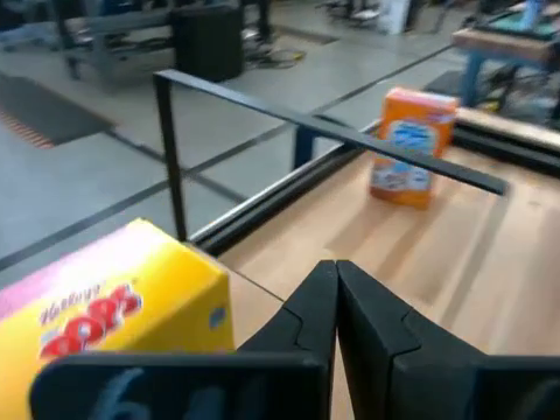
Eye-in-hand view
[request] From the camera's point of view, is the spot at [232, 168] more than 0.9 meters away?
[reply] Yes.
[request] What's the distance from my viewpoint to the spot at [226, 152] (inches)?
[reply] Roughly 91.5 inches from the viewpoint.
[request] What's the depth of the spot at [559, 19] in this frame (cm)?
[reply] I'd estimate 140.1 centimeters.
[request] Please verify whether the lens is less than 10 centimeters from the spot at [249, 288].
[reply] No.
